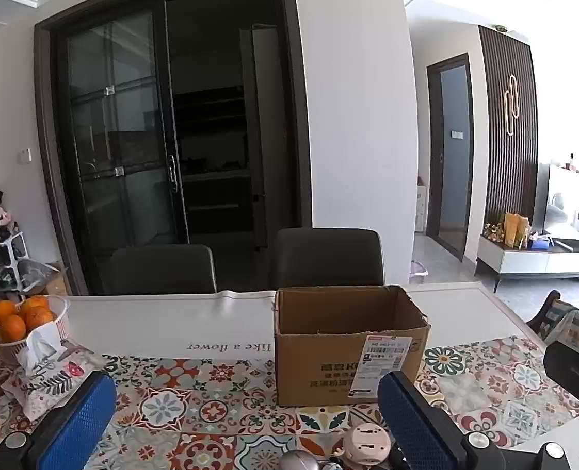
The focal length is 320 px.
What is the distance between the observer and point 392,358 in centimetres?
44.2

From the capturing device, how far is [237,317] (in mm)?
757

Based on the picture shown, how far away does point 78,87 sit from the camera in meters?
1.483

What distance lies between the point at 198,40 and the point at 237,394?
3.271 meters

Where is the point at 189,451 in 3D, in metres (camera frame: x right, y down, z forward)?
(-0.142, 0.321, 0.375)

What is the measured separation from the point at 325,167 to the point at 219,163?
219.4 centimetres

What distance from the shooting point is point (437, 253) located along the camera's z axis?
10.705 ft

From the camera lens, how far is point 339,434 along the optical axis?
41.6 centimetres

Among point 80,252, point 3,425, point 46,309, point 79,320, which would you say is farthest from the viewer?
point 80,252

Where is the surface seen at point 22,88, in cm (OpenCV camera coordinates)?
(-161.3, -104.1, 132.5)

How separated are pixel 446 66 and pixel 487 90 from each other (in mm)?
915

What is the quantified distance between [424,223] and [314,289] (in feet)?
12.317

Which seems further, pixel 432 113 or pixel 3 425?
pixel 432 113

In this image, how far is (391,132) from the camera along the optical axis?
1.580 m

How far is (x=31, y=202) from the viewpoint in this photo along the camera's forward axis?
1.550 m

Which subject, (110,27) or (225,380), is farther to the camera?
(110,27)

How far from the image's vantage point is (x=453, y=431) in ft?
0.229

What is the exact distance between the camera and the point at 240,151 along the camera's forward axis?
349.3 cm

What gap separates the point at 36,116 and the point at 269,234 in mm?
1691

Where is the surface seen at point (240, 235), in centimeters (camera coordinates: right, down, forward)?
(-57.5, 0.0, 369.9)

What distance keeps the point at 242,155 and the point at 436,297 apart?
9.944ft

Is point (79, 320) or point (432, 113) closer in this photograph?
point (79, 320)

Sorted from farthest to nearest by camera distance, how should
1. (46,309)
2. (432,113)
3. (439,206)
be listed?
1. (439,206)
2. (432,113)
3. (46,309)
